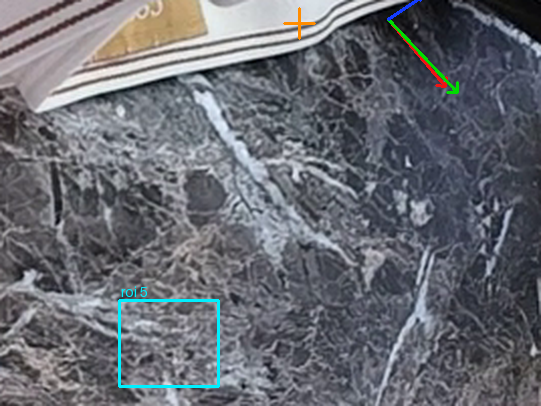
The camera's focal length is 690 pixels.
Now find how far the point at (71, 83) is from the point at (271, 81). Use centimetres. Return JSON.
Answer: {"answer_cm": 7.4}
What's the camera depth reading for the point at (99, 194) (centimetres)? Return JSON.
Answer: {"answer_cm": 18.8}
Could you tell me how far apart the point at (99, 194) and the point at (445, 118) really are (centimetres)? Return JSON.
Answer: {"answer_cm": 16.6}
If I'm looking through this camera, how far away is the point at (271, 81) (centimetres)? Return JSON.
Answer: {"answer_cm": 22.7}
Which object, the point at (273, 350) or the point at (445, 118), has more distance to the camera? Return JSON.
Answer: {"answer": "point at (445, 118)"}
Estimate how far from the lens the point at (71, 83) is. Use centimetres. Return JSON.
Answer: {"answer_cm": 17.7}
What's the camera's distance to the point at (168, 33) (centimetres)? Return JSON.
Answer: {"answer_cm": 19.2}
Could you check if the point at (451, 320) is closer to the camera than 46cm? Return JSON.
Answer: {"answer": true}
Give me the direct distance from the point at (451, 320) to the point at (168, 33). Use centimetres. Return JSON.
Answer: {"answer_cm": 19.1}
